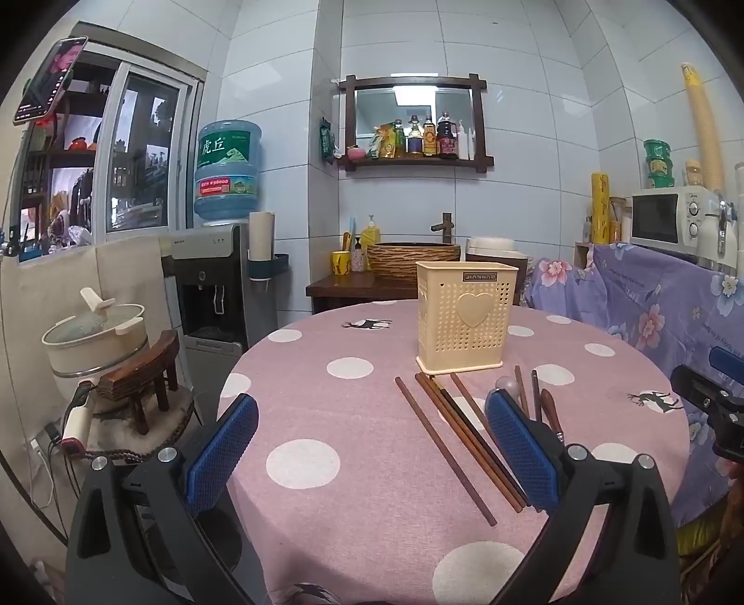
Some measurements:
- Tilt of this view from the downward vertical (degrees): 76 degrees
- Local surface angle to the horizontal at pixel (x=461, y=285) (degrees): 89 degrees
